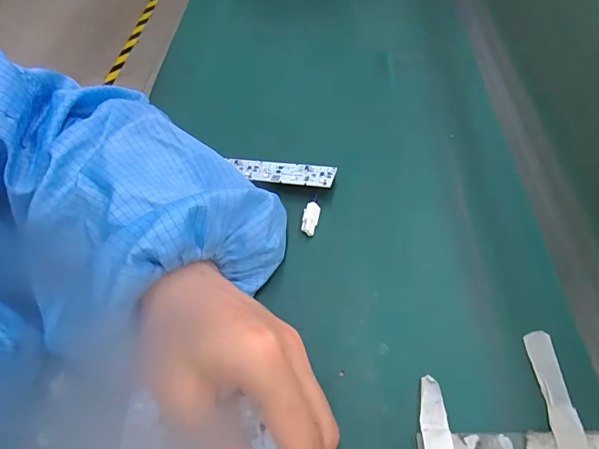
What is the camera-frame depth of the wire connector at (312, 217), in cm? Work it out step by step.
Opposite edges: (314, 201), (307, 236)
Actual size across the view ≈ 2.7 cm
Size in pixels = sqrt((314 - 307)^2 + (236 - 201)^2) = 36 px
Focal length ≈ 410 px
Distance = focal length * actual size / size in pixels = 410 * 2.7 / 36 = 30.8 cm
